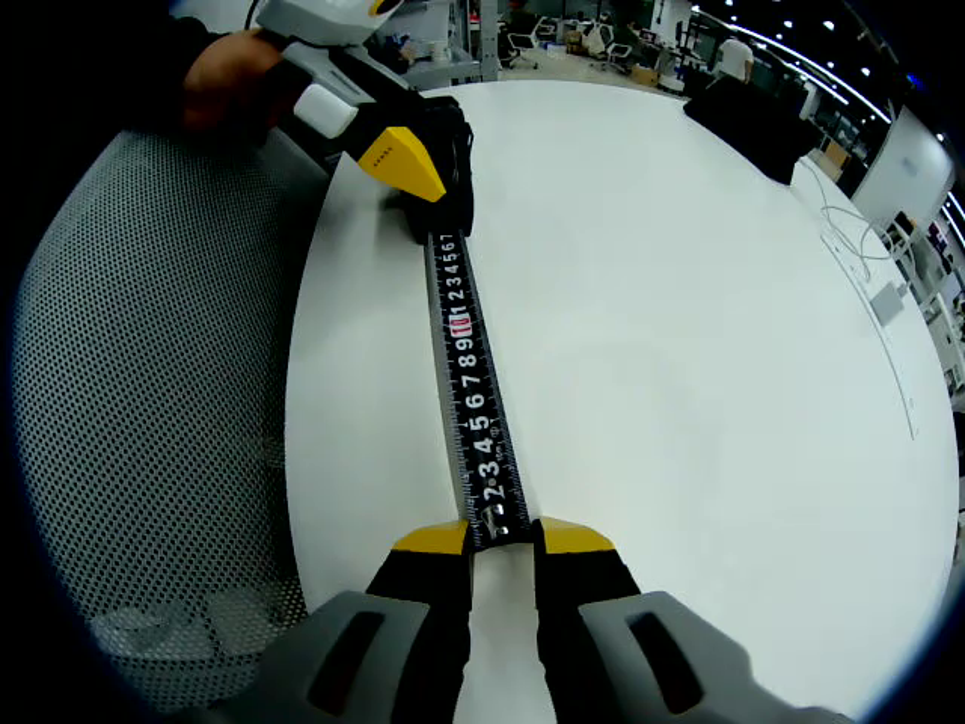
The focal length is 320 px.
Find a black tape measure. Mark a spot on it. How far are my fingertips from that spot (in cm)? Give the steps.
Where the fingertips would meet: at (503, 516), depth ≈ 12.5 cm
Black tape measure: at (487, 483), depth ≈ 12.3 cm
Forward = object depth - fingertip depth = 12.3 - 12.5 = -0.2 cm
Right of the fingertips ≈ -0.7 cm
Down from the fingertips ≈ -1.7 cm
Total distance = √(forward² + right² + down²) = √((-0.2)² + (-0.7)² + (-1.7)²) = 1.8 cm
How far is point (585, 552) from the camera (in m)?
0.08
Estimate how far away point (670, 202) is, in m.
0.22
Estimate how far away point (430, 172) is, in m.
0.14
